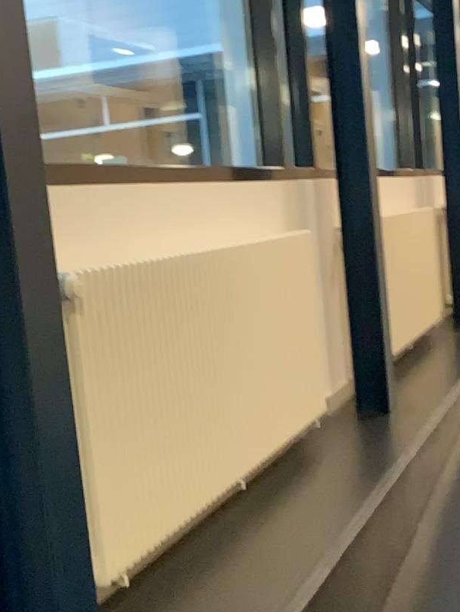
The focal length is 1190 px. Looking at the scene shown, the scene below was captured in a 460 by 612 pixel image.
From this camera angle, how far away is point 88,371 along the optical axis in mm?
2772

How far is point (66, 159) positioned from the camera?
305 centimetres

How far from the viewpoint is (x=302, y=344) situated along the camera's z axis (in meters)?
4.49

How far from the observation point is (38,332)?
216cm

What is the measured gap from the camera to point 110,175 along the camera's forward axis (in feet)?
10.6

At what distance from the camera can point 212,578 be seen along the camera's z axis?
307 cm

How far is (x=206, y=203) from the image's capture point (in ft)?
13.2

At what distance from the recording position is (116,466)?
2865mm
